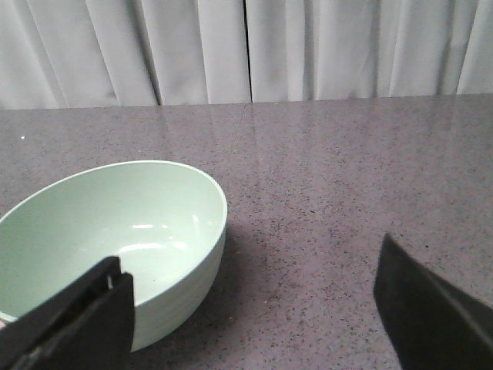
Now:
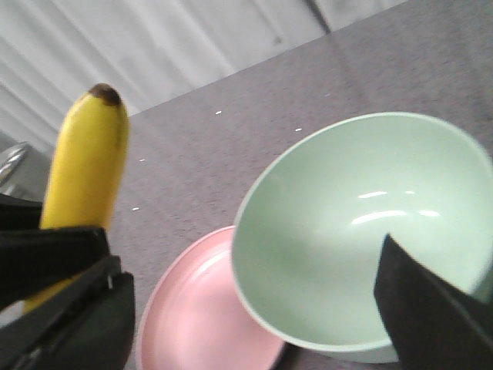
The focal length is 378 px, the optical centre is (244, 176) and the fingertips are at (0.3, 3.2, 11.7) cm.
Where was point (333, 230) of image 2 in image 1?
[99, 251]
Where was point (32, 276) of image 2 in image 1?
out of view
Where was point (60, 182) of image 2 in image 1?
out of view
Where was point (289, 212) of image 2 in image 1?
[62, 227]
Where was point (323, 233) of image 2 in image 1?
[89, 251]
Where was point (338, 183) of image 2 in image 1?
[119, 211]
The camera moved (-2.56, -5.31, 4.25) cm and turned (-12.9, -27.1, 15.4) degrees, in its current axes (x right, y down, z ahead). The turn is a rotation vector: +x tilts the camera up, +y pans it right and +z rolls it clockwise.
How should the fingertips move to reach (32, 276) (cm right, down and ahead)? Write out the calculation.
In image 1: out of view, so can't triangulate
Depth ≈ 17.2 cm
Right of the camera ≈ -9.5 cm
Down from the camera ≈ 4.5 cm
Offset = (right, down, depth) - fingertips = (-9.5, 4.5, 17.2) - (0.3, 3.2, 11.7) = (-9.8, 1.3, 5.5) cm
Between the fingers? no
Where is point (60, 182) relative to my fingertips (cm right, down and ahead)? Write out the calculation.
In image 1: out of view, so can't triangulate
Depth ≈ 18.1 cm
Right of the camera = (x - centre x) · depth / focal length = (60 - 244) · 18.1 / 378 = -8.8 cm
Down from the camera = (y - centre y) · depth / focal length = (182 - 176) · 18.1 / 378 = 0.3 cm
Offset = (right, down, depth) - fingertips = (-8.8, 0.3, 18.1) - (0.3, 3.2, 11.7) = (-9.1, -2.9, 6.4) cm
Between the fingers? no
